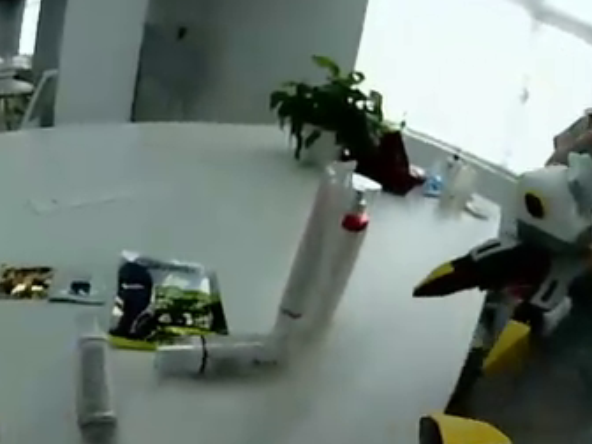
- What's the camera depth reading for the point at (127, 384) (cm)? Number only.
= 26.0
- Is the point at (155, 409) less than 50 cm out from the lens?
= yes
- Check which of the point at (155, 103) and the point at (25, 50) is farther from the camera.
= point at (25, 50)
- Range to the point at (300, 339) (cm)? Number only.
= 38.7
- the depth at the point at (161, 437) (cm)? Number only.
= 22.7
